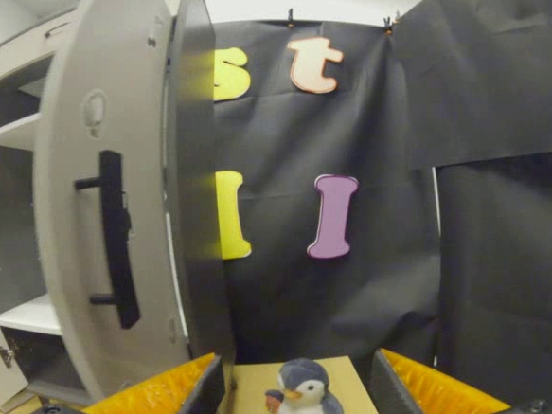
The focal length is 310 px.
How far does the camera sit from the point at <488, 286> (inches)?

24 inches

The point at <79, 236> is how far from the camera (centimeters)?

19 centimeters

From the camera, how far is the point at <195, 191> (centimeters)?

51 centimeters

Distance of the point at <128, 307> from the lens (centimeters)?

19 centimeters

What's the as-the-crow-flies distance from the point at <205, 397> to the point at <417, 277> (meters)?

1.02 meters

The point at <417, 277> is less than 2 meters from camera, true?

yes

